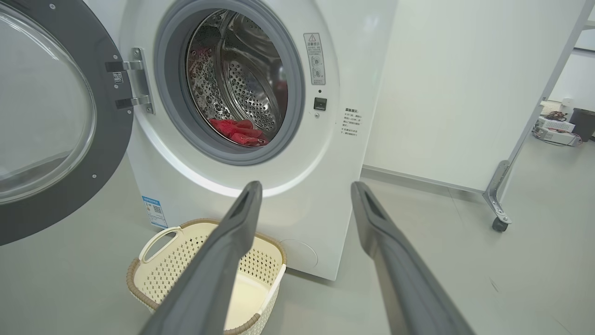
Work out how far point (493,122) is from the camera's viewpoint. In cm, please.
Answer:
88.6
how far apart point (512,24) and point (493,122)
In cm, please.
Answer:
33.9
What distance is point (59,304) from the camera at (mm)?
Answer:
524
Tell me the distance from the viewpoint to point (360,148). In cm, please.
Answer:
42.4
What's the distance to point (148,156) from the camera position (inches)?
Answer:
23.2
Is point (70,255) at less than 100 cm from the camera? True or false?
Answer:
True
